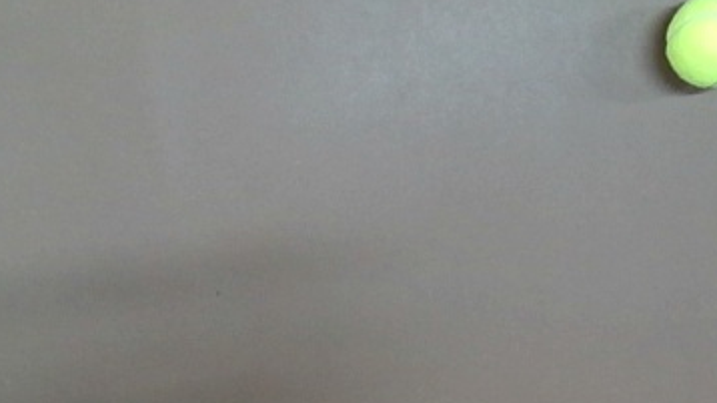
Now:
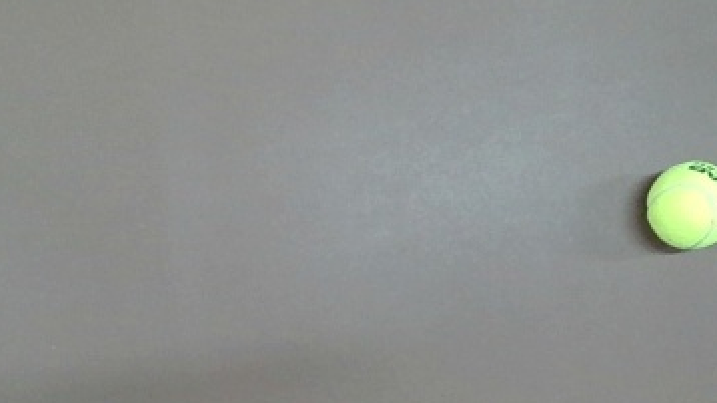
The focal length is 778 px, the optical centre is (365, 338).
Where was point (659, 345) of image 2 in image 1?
[675, 195]
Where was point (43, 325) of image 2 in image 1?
[20, 190]
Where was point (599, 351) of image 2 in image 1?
[611, 203]
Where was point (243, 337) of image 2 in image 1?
[234, 197]
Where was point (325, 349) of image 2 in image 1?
[321, 208]
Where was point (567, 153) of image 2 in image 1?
out of view
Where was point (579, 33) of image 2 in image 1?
out of view
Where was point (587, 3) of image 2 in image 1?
out of view
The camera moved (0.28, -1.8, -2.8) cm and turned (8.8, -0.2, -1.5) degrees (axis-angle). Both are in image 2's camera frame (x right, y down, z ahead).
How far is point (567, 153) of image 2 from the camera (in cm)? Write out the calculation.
In image 1: out of view, so can't triangulate
Depth by eye: about 63.0 cm
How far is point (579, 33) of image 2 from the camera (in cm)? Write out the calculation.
In image 1: out of view, so can't triangulate
Depth by eye: about 62.0 cm
